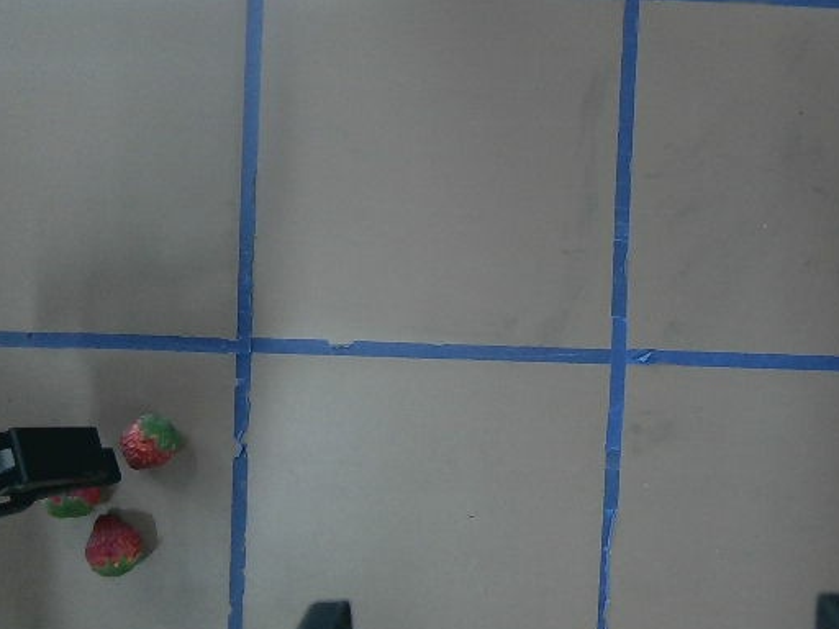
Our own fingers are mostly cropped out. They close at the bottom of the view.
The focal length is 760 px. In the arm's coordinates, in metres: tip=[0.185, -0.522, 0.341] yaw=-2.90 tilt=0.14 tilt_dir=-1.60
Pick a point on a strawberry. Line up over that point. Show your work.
Strawberry: pixel (117, 544)
Spot straight below the gripper: (528, 444)
Gap right in the picture ~ -0.259 m
Gap up in the picture ~ -0.055 m
Picture right, in the arm's axes = (cos(yaw), sin(yaw)) = (cos(-2.90), sin(-2.90)) = (-0.971, -0.239)
Picture up, in the arm's axes = (-sin(yaw), cos(yaw)) = (0.239, -0.971)
Move = gap right * picture right + gap up * picture up = -0.259 * (-0.971, -0.239) + (-0.055) * (0.239, -0.971) = (0.238, 0.115) m
Target = tip + move = (0.185, -0.522) + (0.238, 0.115) = (0.423, -0.407) m
Distance to move = sqrt(0.238**2 + 0.115**2) = 0.264 m
Lined up already (within 0.02 m)? 0.264 >= 0.02, so no
